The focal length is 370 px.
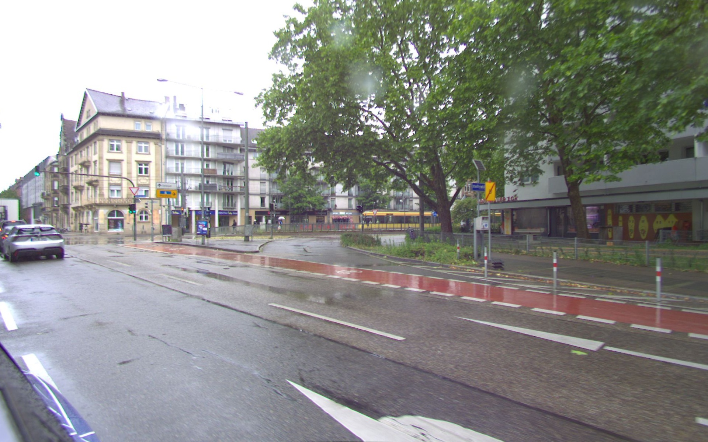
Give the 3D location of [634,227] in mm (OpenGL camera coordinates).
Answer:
(20268, -552, -26116)

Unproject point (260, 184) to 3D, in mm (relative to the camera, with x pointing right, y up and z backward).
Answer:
(-16968, 6613, -71053)

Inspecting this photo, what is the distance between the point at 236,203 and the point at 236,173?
17.6 ft

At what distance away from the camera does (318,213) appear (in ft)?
246

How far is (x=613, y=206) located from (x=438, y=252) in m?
20.8

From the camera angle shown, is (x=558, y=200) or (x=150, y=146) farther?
(x=150, y=146)

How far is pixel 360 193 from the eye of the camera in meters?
77.2

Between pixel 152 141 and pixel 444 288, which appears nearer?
pixel 444 288

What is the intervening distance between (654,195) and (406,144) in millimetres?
16345

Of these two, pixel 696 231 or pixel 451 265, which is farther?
pixel 696 231

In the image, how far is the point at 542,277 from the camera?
34.4ft

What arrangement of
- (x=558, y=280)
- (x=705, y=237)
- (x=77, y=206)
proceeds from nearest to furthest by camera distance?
(x=558, y=280)
(x=705, y=237)
(x=77, y=206)

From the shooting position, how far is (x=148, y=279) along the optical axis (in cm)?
1022

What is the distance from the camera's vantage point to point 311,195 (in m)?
68.0

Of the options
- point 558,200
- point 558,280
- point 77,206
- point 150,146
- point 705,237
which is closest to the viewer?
point 558,280

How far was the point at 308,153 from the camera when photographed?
80.6 feet

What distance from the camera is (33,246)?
597 inches

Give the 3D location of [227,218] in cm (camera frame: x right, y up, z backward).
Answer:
(-2254, 23, -6853)

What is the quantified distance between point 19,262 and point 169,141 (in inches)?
1998

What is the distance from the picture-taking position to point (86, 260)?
52.2 feet

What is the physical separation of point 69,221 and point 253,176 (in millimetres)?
38275

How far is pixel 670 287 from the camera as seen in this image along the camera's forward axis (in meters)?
8.71

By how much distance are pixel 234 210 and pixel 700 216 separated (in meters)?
62.2
